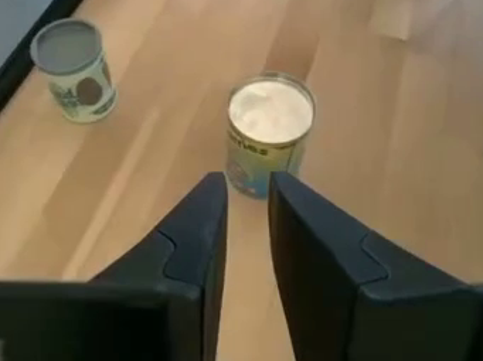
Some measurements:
Q1. Not the length, the width: how wide is the silver-topped can at (67, 50), in centimeters? Round it.
A1. ~5 centimeters

Q2. Looking at this picture, how long is the silver-topped can at (67, 50), in centimeters? Round it.
A2. ~10 centimeters

Q3. Estimate depth: the silver-topped can at (67, 50). Give it in centimeters. Round it.
A3. ~42 centimeters

